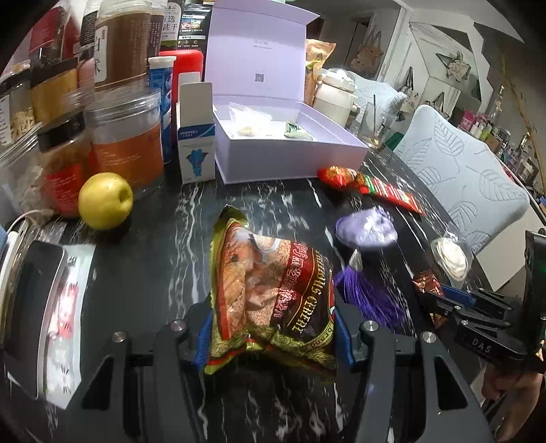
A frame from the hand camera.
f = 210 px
With the crinkly gold-and-red foil cereal bag at (x=269, y=296) set to zero depth, the smooth yellow apple at (x=104, y=200) sits at 4.9 cm.
Of the spot at (x=99, y=217) and the spot at (x=139, y=202), nearest the camera position is the spot at (x=99, y=217).
From the viewpoint of this photo, the open lilac cardboard gift box at (x=293, y=153) is 24.7 cm away.
The distance separating the open lilac cardboard gift box at (x=293, y=153) and the crinkly gold-and-red foil cereal bag at (x=269, y=296) is roughly 20.5 cm.
From the camera's viewpoint, the closer of the spot at (x=166, y=329) and the spot at (x=151, y=77) is the spot at (x=166, y=329).
Looking at the spot at (x=333, y=199) and the black white-veined marble tabletop at (x=153, y=258), the one further back is the spot at (x=333, y=199).
